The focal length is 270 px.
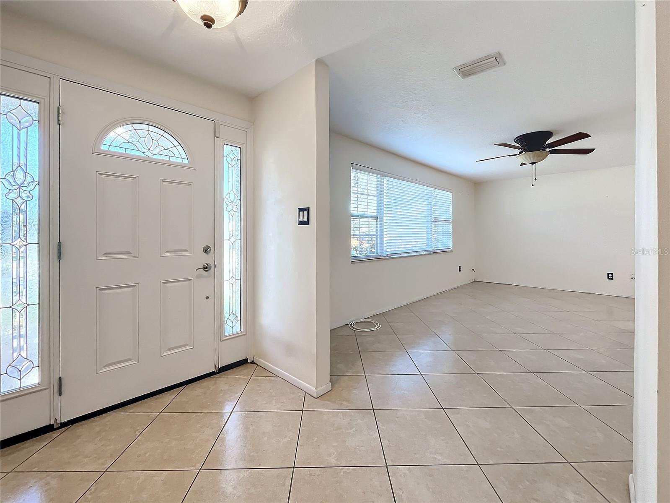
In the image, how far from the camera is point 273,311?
2400 mm

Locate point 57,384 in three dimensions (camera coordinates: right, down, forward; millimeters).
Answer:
(-1714, 821, 1695)

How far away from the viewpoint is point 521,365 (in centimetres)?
252

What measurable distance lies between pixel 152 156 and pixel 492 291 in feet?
20.4

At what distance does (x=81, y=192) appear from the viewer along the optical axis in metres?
1.75

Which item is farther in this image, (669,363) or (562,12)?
(562,12)

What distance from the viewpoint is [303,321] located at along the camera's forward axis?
6.98 ft

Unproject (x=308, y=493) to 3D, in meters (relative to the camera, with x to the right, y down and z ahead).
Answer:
(-0.12, 1.12, 1.27)

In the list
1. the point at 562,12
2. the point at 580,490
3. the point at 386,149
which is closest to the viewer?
the point at 580,490

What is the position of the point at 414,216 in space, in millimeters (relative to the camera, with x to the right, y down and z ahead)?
(1443, -630, 4973)

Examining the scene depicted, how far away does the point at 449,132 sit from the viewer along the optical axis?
344 cm

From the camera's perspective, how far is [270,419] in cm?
179

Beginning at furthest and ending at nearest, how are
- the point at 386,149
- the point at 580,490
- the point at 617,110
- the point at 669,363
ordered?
the point at 386,149 > the point at 617,110 > the point at 580,490 > the point at 669,363

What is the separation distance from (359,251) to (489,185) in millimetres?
4637

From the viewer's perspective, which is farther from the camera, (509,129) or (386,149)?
(386,149)

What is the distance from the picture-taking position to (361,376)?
2.35 metres

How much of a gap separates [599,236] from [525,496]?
611 centimetres

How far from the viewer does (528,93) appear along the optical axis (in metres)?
2.49

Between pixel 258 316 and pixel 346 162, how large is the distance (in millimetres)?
2256

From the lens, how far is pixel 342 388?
7.10 ft

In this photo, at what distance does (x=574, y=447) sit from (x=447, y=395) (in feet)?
2.36

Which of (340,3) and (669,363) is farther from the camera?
(340,3)

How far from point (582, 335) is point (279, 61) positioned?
14.1 feet
